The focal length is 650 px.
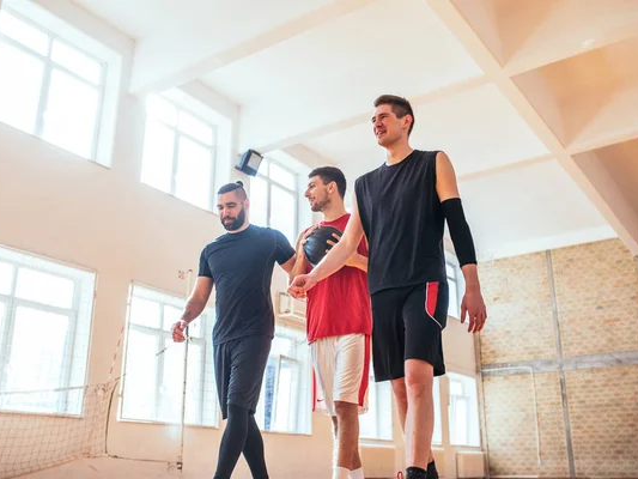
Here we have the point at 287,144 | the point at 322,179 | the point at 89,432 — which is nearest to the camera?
the point at 322,179

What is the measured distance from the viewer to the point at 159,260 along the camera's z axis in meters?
7.42

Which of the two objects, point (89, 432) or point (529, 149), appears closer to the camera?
point (89, 432)

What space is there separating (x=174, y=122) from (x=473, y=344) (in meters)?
9.08

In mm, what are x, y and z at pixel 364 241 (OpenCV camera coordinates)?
(243, 10, 3493)

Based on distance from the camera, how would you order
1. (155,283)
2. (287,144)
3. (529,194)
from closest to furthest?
(155,283), (287,144), (529,194)

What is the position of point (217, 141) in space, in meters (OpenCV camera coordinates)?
(-1.41, -1.36, 9.08)

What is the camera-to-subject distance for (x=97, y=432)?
6182 mm

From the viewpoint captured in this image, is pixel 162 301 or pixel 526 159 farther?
pixel 526 159

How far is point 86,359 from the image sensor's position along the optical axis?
6.30 metres

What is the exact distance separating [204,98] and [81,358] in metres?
3.91

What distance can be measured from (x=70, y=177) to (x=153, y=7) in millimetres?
2209

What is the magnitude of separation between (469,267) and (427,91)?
5784 millimetres

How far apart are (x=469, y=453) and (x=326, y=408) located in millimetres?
11025

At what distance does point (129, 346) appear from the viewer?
6.94 meters

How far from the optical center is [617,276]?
522 inches

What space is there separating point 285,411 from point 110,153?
430 cm

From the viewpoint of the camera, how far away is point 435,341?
7.69 ft

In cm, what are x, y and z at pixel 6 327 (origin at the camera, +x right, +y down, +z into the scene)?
(-276, 78, 578)

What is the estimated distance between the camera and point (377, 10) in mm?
7388

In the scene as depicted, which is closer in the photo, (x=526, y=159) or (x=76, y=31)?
(x=76, y=31)

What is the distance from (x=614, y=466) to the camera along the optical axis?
12373mm

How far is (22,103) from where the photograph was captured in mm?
6545
